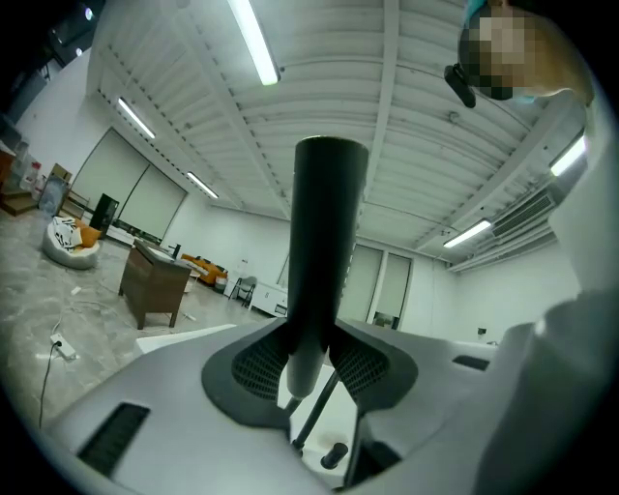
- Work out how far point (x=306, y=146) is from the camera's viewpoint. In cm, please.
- Roughly 6.0 cm.
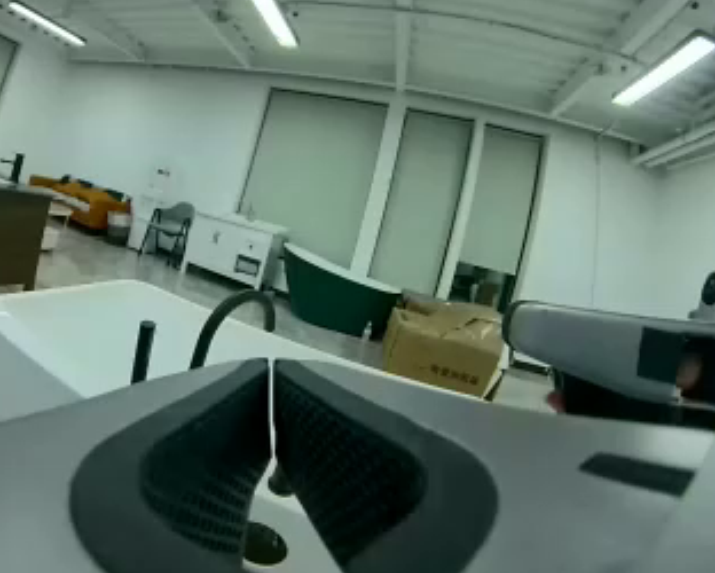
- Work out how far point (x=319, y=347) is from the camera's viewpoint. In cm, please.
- Roughly 300.8 cm.
